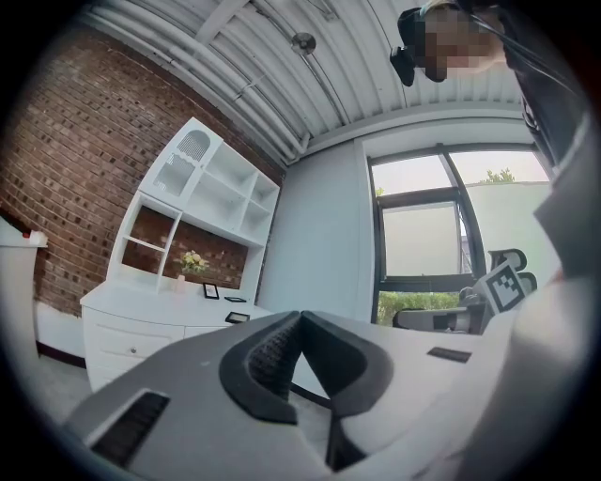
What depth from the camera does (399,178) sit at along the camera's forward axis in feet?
4.374

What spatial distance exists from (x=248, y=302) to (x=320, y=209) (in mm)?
1083

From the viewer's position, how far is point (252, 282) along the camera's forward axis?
3.743 feet

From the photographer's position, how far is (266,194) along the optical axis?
144.4 centimetres

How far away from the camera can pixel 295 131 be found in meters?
1.682

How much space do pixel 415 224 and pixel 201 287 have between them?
191.9 centimetres

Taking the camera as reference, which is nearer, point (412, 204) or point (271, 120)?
point (412, 204)

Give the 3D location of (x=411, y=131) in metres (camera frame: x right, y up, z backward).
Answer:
(1.209, 1.180, -1.062)

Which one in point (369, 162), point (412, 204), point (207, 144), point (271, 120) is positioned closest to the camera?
point (207, 144)

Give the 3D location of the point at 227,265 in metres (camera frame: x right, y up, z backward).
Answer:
(-0.665, -0.234, -1.218)

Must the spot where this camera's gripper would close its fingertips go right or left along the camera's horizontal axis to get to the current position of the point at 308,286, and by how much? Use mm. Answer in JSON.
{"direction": "right", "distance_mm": 67}

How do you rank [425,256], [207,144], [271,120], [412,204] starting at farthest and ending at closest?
[271,120] → [412,204] → [425,256] → [207,144]

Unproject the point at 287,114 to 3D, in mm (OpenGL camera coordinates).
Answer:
(-151, 1600, -1447)

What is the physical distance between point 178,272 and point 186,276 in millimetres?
66

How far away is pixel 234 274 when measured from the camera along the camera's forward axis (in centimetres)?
126.9

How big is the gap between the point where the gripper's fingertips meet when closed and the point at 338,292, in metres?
1.021

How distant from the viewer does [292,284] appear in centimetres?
128.6

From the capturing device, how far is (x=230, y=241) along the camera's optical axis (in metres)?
1.258

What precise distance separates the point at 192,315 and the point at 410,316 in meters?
0.761

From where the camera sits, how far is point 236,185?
1.229 metres

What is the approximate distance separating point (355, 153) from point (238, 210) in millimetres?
1380

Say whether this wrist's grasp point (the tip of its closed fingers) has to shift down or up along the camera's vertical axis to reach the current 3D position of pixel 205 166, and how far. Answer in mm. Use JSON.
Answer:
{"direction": "up", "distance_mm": 543}

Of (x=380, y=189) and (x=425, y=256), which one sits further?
(x=380, y=189)

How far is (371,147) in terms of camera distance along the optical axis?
1.418 metres

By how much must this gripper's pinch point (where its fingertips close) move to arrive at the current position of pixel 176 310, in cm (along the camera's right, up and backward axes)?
(-56.2, -26.3, -36.7)

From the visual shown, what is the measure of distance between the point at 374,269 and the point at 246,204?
1.147m

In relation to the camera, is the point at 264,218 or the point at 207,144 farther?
the point at 264,218
